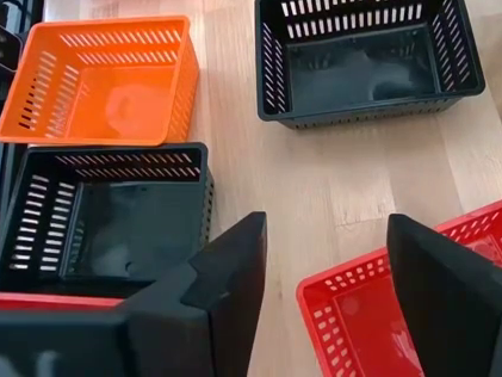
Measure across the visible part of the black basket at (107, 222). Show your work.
Real span ≈ 16.0 cm
Opposite edges: (7, 220), (209, 220)
Apparent span = 209 - 7 = 202 px
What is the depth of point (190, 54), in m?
0.34
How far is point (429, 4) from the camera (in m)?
0.33
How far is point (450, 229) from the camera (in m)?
0.23
